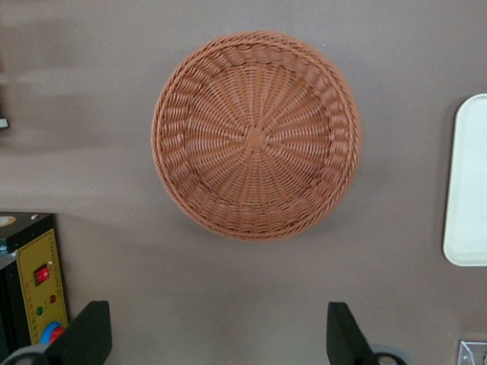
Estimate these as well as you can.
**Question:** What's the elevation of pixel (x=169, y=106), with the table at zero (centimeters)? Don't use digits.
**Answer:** Five centimetres

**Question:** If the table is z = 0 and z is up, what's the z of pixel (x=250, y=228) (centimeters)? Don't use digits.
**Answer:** Four centimetres

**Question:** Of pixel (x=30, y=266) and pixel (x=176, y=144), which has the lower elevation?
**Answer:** Pixel (x=176, y=144)

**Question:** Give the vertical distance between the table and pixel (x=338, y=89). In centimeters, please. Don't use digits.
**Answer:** Six centimetres

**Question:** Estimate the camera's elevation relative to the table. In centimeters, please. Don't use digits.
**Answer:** Fifty-seven centimetres

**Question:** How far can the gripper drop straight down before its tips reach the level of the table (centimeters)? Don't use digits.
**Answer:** Forty-three centimetres

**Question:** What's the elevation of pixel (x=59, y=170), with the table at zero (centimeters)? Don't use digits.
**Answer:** Zero centimetres

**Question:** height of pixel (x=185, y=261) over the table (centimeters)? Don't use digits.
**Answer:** Zero centimetres

